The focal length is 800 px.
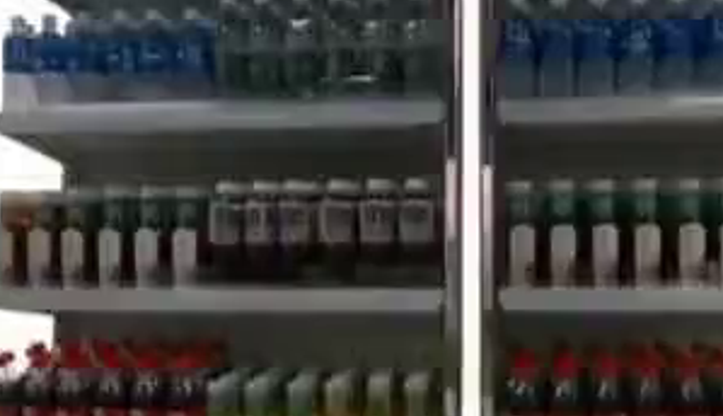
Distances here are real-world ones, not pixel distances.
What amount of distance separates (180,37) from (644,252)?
3.176ft

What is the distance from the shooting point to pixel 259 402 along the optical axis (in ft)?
4.688

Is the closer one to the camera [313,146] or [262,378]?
[262,378]

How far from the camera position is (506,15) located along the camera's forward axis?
1.475 m

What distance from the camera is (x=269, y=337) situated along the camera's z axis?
175.6cm

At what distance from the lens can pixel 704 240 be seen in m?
1.370

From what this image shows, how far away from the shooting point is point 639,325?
160.4 centimetres

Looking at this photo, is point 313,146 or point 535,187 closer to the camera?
point 535,187

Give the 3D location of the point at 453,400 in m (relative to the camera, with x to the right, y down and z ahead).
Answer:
(0.147, 0.306, 1.251)

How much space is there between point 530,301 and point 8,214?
100.6cm

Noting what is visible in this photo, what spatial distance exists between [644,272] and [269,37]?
0.822 metres

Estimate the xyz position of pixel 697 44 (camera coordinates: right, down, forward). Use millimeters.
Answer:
(612, -295, 1458)

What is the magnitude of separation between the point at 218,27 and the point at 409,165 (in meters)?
0.471

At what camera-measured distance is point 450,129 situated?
1317 millimetres

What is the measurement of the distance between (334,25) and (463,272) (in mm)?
576

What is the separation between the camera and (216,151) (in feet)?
5.771

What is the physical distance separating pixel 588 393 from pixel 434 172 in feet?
1.931

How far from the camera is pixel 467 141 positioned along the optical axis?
1.300 m

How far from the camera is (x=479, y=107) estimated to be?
4.315 ft

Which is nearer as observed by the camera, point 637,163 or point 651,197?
point 651,197

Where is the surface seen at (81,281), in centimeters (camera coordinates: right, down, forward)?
(-53.2, 14.2, 154.1)
